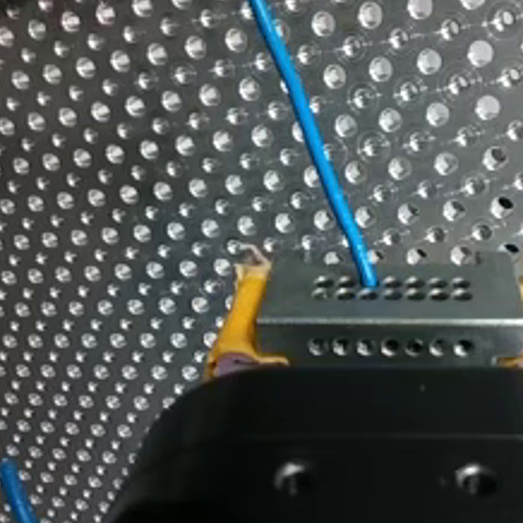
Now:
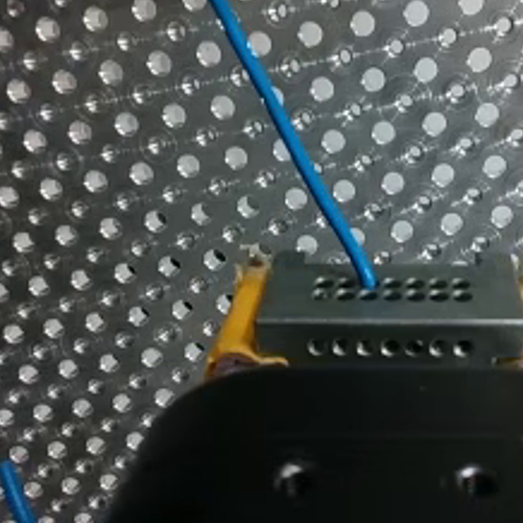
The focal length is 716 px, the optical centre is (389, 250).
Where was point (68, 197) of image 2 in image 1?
out of view
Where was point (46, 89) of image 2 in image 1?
out of view
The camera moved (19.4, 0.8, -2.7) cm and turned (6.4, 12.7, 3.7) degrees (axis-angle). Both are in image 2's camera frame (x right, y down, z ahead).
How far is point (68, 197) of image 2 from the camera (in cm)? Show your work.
Match in image 1: out of view, so can't triangulate
Estimated depth ≈ 29.7 cm
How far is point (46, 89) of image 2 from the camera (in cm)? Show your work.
Match in image 1: out of view, so can't triangulate
Estimated depth ≈ 28.3 cm
